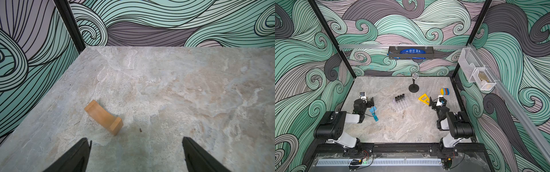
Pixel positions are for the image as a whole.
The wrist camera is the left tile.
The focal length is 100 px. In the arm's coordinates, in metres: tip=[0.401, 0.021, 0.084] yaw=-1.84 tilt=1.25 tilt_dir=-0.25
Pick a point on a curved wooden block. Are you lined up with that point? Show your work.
Curved wooden block: pixel (103, 119)
Where the gripper would land, going straight down: (138, 159)
Gap right in the image ≈ -0.065 m
Gap up in the image ≈ 0.058 m
Image right, in the arm's axes = (cos(yaw), sin(yaw)) = (cos(-1.84), sin(-1.84)) = (-0.266, -0.964)
Image up, in the arm's axes = (-sin(yaw), cos(yaw)) = (0.964, -0.266)
Move = gap right × image right + gap up × image up = -0.065 × (-0.266, -0.964) + 0.058 × (0.964, -0.266) = (0.073, 0.047) m
Target = tip + move = (0.401, 0.021) + (0.073, 0.047) = (0.474, 0.068) m
Length of the move = √(0.073² + 0.047²) = 0.087 m
Lined up (within 0.02 m)? 0.087 ≥ 0.02, so no
